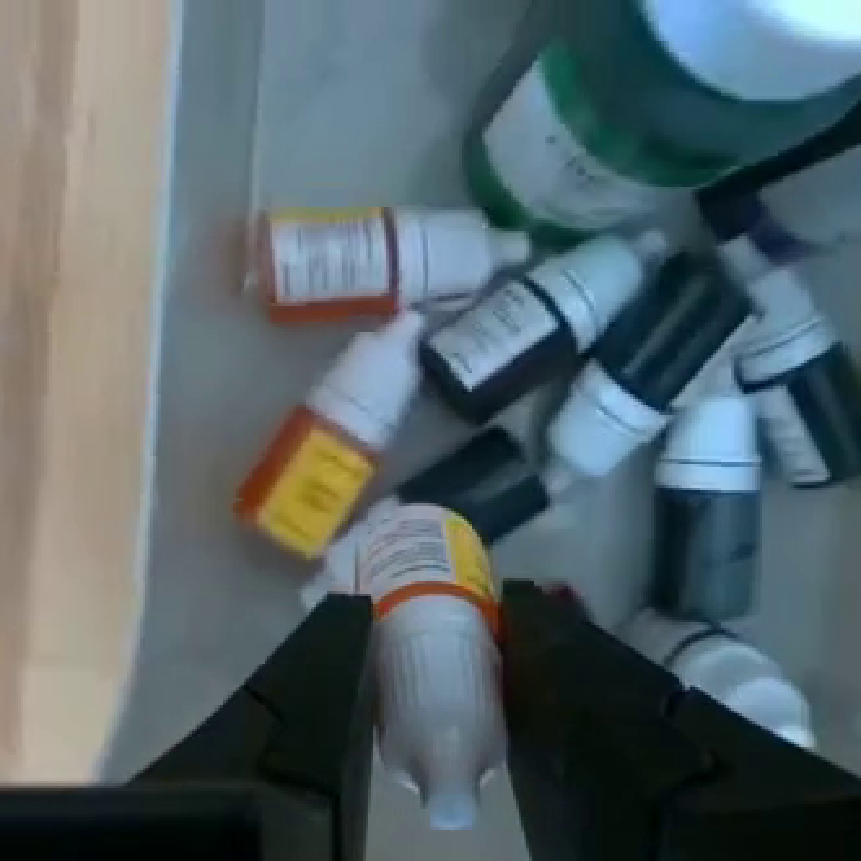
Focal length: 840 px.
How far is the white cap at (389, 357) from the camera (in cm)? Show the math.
Physical size ≈ 2.4 cm
Endpoints: (343, 427), (418, 314)
Apparent size = √((418 - 343)² + (427 - 314)²) = 136 px
Depth = focal length · physical size / apparent size = 840 · 2.4 / 136 = 14.8 cm
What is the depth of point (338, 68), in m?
0.158
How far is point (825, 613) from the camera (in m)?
0.174
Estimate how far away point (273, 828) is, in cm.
3.9
